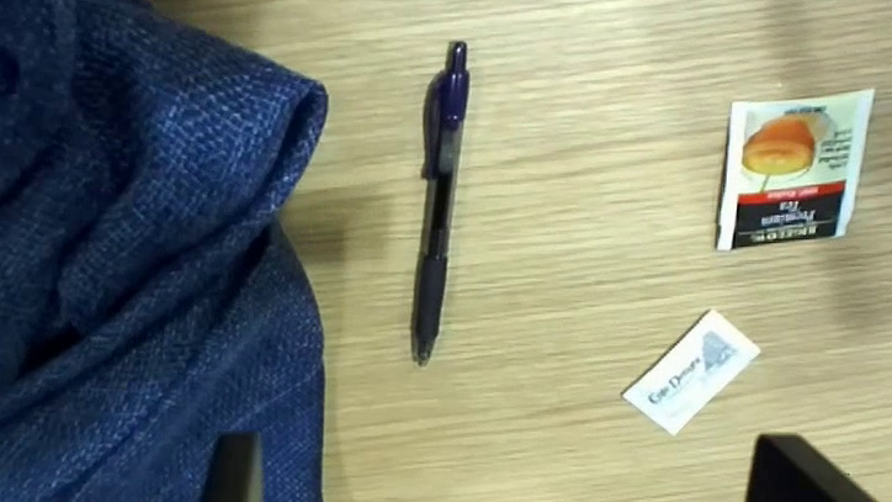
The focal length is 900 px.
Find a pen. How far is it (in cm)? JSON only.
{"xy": [447, 94], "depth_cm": 35.0}
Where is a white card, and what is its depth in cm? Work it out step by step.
Location: (710, 357)
Opposite edges: (647, 416), (736, 329)
Span in pixels = √((736 - 647)² + (416 - 329)²) = 124 px
True span ≈ 5.8 cm
Distance = focal length × true span / span in pixels = 900 × 5.8 / 124 = 42.1 cm
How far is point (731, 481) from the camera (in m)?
0.470
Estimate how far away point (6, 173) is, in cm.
27.0
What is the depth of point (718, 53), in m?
0.357
